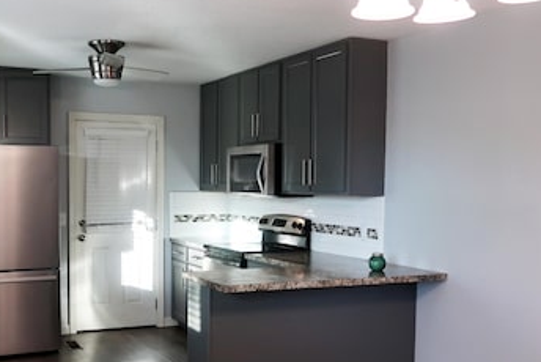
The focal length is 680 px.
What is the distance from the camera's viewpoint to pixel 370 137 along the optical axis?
4588mm

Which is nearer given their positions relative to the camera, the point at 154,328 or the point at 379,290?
the point at 379,290

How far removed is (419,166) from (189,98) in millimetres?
2869

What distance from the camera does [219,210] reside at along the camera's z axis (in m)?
6.75

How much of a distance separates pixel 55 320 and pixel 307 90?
8.85ft

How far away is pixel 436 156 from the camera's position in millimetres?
4254

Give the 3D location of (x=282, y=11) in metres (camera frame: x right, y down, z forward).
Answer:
(0.06, -0.92, 3.86)

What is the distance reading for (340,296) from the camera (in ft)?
13.5

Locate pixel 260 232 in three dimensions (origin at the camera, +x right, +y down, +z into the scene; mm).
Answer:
(-99, 476, 6316)

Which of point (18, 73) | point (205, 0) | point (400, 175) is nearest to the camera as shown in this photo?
point (205, 0)

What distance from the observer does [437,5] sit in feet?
6.16

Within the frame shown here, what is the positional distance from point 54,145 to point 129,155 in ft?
2.37

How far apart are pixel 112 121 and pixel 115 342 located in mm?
1993

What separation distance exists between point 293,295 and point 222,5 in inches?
65.4

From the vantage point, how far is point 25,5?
11.9ft

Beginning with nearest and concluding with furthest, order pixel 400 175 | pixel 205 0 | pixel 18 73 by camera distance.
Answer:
pixel 205 0 → pixel 400 175 → pixel 18 73

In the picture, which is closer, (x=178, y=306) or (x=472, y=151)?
(x=472, y=151)

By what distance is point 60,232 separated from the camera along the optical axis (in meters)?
5.92

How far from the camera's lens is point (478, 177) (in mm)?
3957

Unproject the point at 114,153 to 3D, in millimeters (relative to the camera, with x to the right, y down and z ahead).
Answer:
(-1441, -253, 6218)

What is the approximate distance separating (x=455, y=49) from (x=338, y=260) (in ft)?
5.22

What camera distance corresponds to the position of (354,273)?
417 centimetres

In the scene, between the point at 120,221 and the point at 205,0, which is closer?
the point at 205,0
